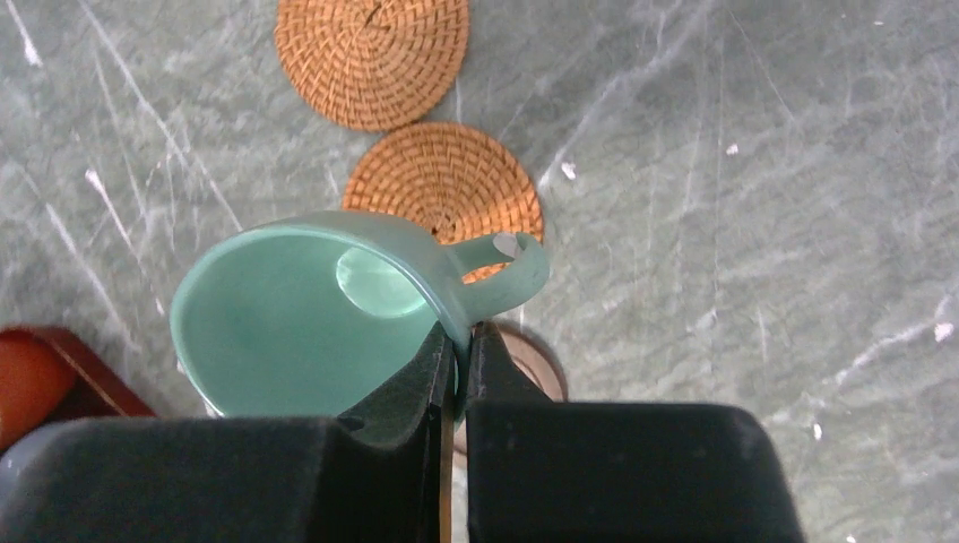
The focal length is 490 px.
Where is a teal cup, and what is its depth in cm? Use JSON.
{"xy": [311, 302], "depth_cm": 17.5}
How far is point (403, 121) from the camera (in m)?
0.25
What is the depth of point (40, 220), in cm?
29.8
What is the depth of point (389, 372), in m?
0.18
